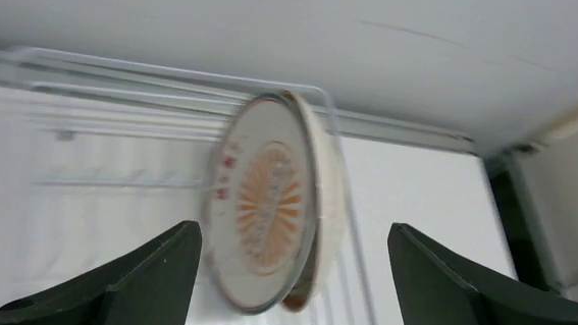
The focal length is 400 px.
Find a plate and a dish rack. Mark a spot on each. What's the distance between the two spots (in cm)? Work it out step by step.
Plate: at (260, 204), depth: about 38.4 cm
Dish rack: at (119, 148), depth: about 45.3 cm
Difference in the image plane: about 17.6 cm
Depth difference = 45.3 - 38.4 = 6.9 cm
Straight-line distance = sqrt(difference in the image plane^2 + depth difference^2) = sqrt(17.6^2 + 6.9^2) = 18.9 cm
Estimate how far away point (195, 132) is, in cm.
50.0
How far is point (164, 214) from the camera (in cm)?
44.3
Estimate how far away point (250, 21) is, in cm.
48.0
